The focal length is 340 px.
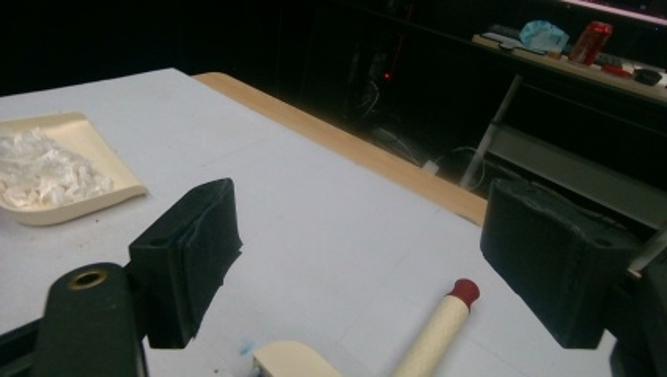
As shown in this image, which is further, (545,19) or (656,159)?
(545,19)

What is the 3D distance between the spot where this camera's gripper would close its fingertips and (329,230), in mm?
233

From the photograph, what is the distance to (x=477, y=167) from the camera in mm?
1587

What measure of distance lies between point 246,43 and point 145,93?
107.9 centimetres

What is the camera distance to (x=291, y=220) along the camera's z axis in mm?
344

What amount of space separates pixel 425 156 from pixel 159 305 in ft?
6.193

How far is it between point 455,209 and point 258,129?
288mm

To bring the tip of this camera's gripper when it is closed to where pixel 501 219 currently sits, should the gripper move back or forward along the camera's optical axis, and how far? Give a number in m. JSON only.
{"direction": "back", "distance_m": 0.023}

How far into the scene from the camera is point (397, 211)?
38.8cm

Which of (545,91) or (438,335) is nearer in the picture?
(438,335)

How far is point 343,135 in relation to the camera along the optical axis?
1.803ft

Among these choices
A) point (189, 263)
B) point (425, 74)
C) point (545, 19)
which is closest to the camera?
point (189, 263)

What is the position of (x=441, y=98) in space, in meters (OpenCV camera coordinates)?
(0.553, -0.461, 1.746)

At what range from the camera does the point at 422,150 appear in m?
1.909

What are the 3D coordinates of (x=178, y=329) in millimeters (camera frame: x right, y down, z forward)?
(-30, 28, 67)

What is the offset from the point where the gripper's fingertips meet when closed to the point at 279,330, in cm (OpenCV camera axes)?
(-4.8, 9.7, 13.6)

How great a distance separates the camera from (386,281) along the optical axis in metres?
0.303

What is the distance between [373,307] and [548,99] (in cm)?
144.6

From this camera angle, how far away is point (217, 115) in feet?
1.615

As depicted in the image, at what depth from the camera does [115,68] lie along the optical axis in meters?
1.051

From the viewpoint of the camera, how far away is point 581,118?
4.372ft

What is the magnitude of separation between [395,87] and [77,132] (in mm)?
1786

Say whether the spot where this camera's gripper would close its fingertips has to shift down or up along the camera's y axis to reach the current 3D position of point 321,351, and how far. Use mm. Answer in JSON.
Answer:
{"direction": "down", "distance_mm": 109}

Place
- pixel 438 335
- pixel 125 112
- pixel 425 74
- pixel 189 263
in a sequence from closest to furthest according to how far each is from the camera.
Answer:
pixel 189 263, pixel 438 335, pixel 125 112, pixel 425 74

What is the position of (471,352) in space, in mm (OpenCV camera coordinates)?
(106, 127, 262)

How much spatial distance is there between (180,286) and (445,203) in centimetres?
42.1

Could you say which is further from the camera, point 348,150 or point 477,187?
point 477,187
